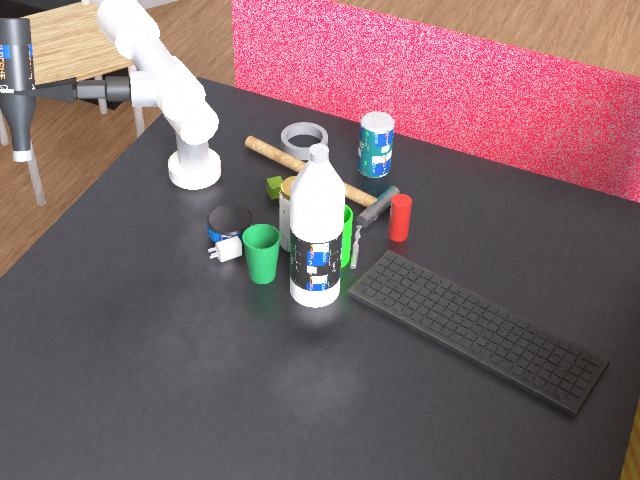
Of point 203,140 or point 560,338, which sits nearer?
point 560,338

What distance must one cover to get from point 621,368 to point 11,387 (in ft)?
3.230

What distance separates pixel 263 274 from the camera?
1.611 m

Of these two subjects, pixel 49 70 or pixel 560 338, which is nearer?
pixel 560 338

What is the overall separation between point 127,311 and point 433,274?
53.8 centimetres

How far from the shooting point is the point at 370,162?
71.62 inches

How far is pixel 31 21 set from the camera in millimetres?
3077

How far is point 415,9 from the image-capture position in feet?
13.455

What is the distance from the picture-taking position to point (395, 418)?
4.698 ft

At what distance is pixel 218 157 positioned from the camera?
183.2 centimetres

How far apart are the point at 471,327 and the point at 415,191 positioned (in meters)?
0.371

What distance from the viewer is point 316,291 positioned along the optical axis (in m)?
1.567

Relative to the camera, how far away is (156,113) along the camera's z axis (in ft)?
11.461

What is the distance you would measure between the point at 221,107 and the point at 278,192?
326 mm

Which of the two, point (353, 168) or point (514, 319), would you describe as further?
point (353, 168)

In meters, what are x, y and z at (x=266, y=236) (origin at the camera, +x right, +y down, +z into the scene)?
(-0.094, -0.006, 1.618)

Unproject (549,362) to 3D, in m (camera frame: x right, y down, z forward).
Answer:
(0.373, 0.199, 1.498)
